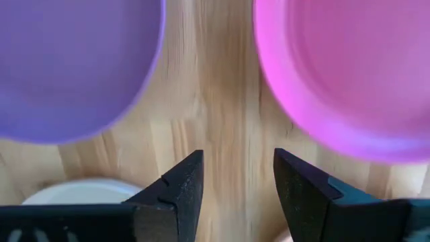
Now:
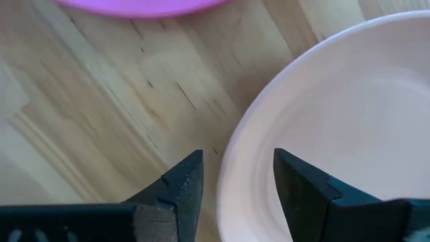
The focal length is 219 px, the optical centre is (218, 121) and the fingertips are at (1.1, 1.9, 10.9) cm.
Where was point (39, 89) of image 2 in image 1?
[206, 116]
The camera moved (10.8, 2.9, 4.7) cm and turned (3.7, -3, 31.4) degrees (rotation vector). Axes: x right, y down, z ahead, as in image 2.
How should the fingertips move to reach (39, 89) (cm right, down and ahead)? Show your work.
Match in image 1: (206, 116)
Lens distortion: small
With the camera's turn undone = (206, 116) rotated by (-3.7, 3, -31.4) degrees = (220, 133)
Disparity in x = 220 - 39 = 181 px
Pixels from centre = 220 - 218 = 2 px
Depth = (focal length × move right - pixels from centre × move ahead) / disparity = (219 × 10.8 - 2 × 4.7) / 181 = (2365.2 - 9.4) / 181 = 2355.8 / 181 = 13.0 cm
Right of the camera ≈ -10.9 cm
Down from the camera ≈ -2.0 cm
From the fingertips = (right, down, depth) - fingertips = (-10.9, -2.0, 13.0) - (1.1, 1.9, 10.9) = (-12.0, -3.9, 2.1) cm
Would closing now pinch that exact spot? no
